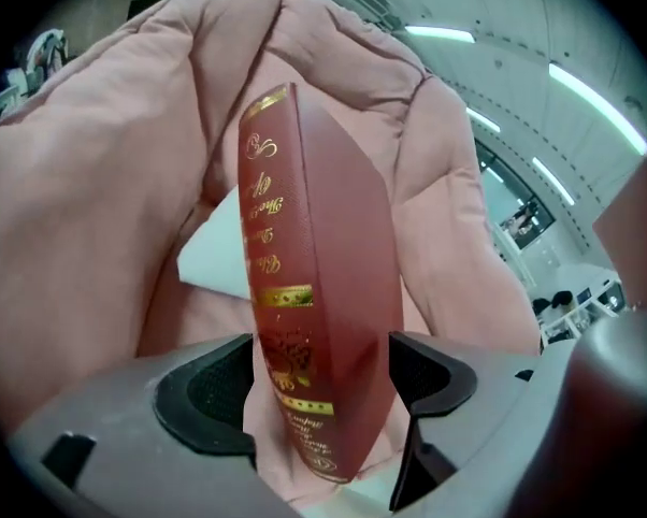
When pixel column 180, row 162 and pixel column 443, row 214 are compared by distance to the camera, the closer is pixel column 180, row 162.
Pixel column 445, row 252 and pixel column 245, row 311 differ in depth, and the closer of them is pixel column 245, row 311.
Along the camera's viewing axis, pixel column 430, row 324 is 23 cm out.
